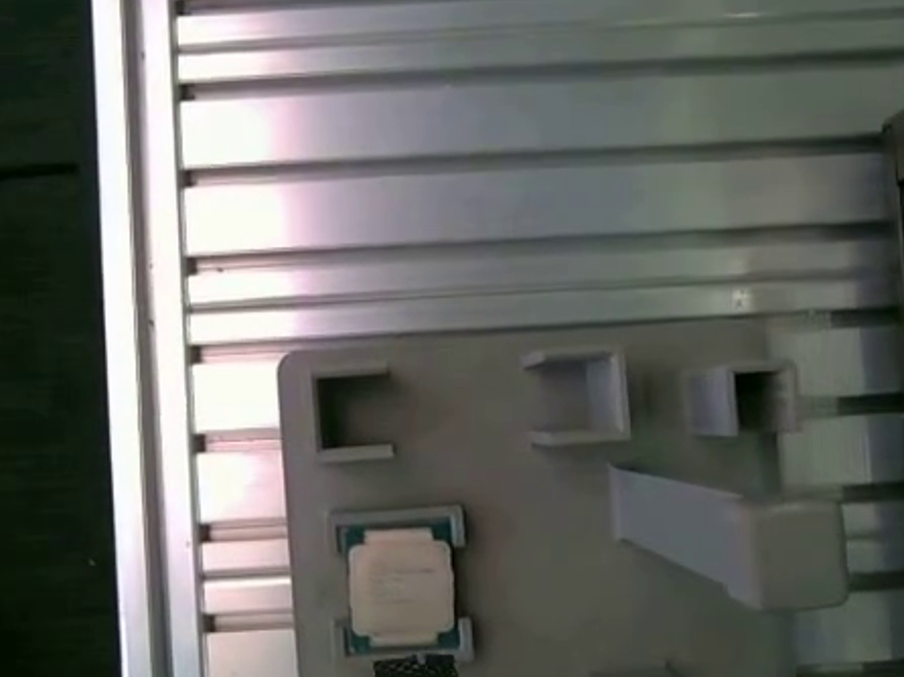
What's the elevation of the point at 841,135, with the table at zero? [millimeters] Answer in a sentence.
Its height is 0 mm.
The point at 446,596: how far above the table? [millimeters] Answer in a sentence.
It's 22 mm up.
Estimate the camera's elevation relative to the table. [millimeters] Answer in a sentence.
It's 360 mm up.
